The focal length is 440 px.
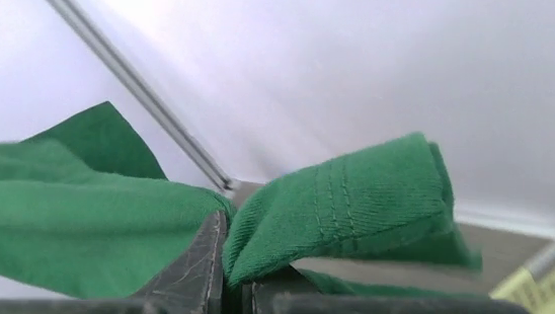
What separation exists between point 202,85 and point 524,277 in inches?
21.92

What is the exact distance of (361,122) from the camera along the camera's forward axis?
633 mm

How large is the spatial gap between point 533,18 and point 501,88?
8.6cm

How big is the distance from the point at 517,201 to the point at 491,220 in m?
0.056

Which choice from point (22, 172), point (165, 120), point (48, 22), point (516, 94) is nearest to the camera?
point (22, 172)

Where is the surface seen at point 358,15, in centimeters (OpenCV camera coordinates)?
(8.7, -15.5, 49.8)

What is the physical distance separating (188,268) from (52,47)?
78.7 centimetres

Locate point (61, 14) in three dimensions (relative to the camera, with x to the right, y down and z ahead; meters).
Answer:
(-0.383, -0.251, 0.755)

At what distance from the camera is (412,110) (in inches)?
22.26

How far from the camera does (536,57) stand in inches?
17.03

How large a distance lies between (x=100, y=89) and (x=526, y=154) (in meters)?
0.702

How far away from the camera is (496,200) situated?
620mm

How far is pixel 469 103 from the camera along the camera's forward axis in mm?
512

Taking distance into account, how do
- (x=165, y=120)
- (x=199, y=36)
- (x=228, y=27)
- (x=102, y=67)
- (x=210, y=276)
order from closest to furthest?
1. (x=210, y=276)
2. (x=228, y=27)
3. (x=199, y=36)
4. (x=102, y=67)
5. (x=165, y=120)

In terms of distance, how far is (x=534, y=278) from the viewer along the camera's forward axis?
503 millimetres

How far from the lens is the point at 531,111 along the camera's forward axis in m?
0.481

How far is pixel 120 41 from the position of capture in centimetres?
79.5

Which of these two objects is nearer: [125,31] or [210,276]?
[210,276]

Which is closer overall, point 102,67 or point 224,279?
point 224,279

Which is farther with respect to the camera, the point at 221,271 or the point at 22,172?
the point at 22,172

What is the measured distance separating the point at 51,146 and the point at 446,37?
0.390 m

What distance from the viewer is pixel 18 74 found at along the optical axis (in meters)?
0.708

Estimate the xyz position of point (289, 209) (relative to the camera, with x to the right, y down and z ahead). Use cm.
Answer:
(0.2, 1.1, 9.5)
